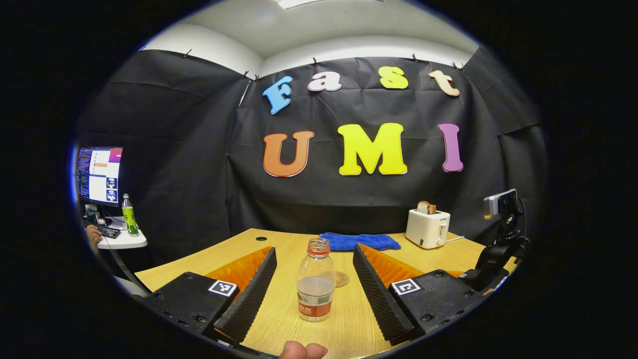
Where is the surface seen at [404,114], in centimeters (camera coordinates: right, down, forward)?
(45.5, -41.0, 67.5)

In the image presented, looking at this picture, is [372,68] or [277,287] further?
[372,68]

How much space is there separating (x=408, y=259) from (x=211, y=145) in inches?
44.03

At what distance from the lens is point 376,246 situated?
50.9 cm

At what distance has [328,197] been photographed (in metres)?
0.706

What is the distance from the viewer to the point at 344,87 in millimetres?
771

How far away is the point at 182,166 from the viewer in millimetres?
602

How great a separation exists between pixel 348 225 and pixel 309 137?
0.520 metres

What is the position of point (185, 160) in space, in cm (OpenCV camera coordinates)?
(-70.3, -13.5, 61.7)

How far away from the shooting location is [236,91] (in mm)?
893

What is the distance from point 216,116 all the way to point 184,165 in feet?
1.343

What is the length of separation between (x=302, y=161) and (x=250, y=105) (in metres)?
0.632

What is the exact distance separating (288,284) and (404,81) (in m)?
1.215

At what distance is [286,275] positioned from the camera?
356 millimetres

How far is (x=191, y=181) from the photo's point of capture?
0.640 metres

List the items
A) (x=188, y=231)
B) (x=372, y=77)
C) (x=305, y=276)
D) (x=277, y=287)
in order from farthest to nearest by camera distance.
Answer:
(x=372, y=77) > (x=188, y=231) > (x=277, y=287) > (x=305, y=276)

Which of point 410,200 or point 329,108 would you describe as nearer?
point 410,200

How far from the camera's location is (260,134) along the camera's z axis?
0.852 m

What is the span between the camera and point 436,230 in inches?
16.48

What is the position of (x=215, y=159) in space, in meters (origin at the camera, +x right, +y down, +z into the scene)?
(-0.594, -0.157, 0.770)

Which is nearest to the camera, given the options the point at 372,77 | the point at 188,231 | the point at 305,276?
the point at 305,276

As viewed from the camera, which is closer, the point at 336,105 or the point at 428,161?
the point at 428,161

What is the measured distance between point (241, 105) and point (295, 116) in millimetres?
467
